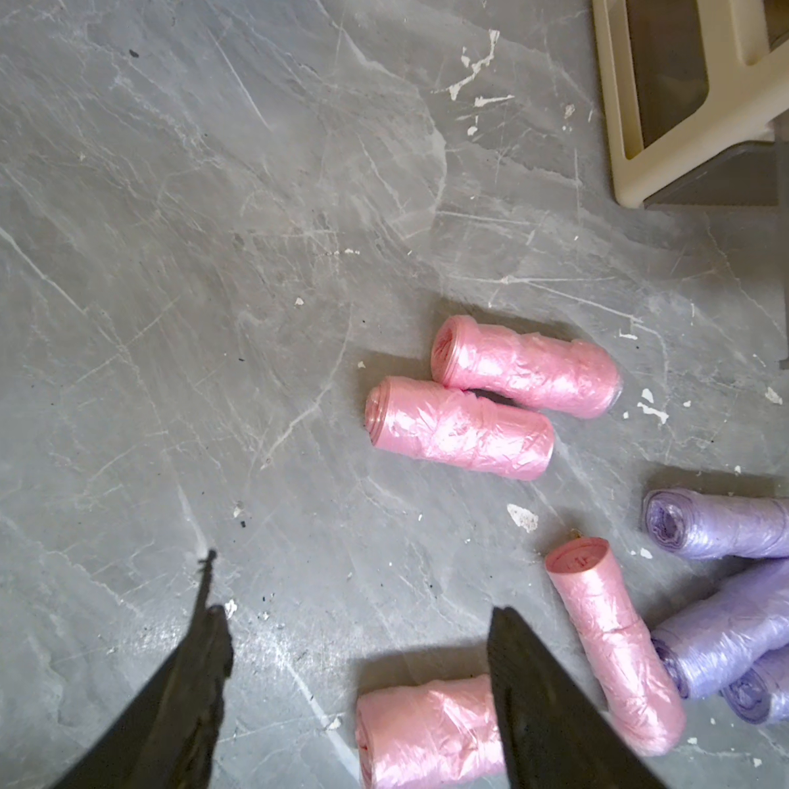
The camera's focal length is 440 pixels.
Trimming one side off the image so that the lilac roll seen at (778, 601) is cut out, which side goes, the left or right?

Right

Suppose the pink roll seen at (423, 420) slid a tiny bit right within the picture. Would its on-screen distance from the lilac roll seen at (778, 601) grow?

No

